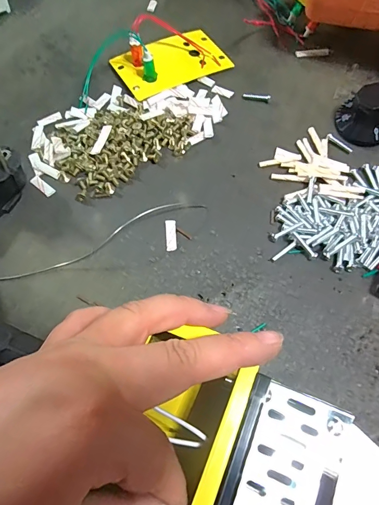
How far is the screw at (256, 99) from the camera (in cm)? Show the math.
Edges: (241, 97), (270, 99)
Physical span ≈ 2.4 cm
Span in the image = √((270 − 241)² + (99 − 97)²) = 29 px
Focal length ≈ 350 px
Depth = focal length × physical span / span in the image = 350 × 2.4 / 29 = 29.0 cm
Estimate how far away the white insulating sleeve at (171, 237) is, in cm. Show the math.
Edges: (170, 219), (171, 251)
Physical span ≈ 2.2 cm
Span in the image = √((171 − 170)² + (251 − 219)²) = 32 px
Depth = focal length × physical span / span in the image = 350 × 2.2 / 32 = 24.1 cm
